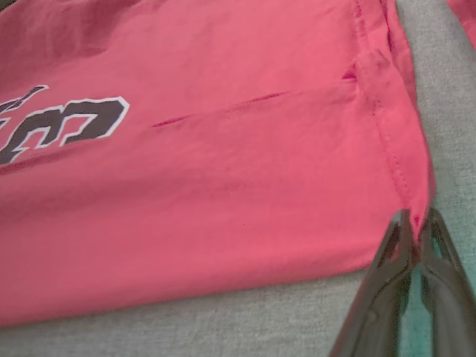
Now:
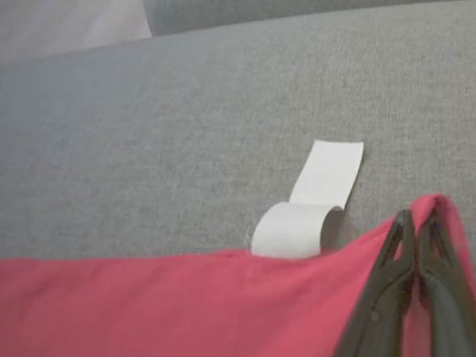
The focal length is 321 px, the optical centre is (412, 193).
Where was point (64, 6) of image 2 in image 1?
hidden
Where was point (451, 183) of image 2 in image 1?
out of view
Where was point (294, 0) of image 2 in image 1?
out of view
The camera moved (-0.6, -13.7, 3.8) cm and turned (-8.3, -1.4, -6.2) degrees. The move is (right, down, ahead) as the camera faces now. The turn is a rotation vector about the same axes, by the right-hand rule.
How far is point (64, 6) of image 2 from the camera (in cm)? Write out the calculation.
Same point in image 1: hidden, so can't triangulate
Depth by eye: about 107.3 cm
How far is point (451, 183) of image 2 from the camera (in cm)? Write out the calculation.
Same point in image 1: out of view, so can't triangulate
Depth by eye: about 13.1 cm
